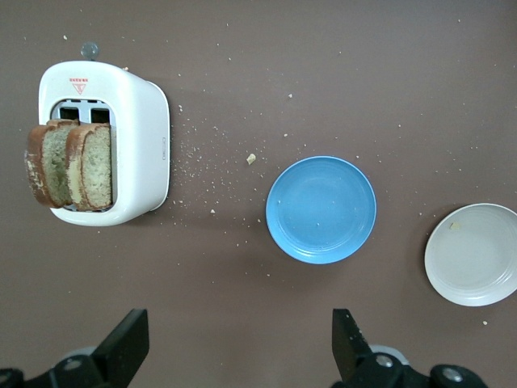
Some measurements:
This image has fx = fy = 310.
How should I move, left or right, to get my gripper in line with the white toaster?
Left
Q: fingertip offset to the bread slice at (89,141) in gripper frame? (in centimetres)
Left by 19.3 centimetres, up by 11.0 centimetres, forward by 21.2 centimetres
Is the blue plate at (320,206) on the left or right of the gripper as seen in the photo?
Right
From what the wrist cam shows, up or down to be dead-on the white toaster?
Up
What is the forward (approach-axis) distance from the jaw tips to the white toaster? (in centimetres)
25.7 centimetres
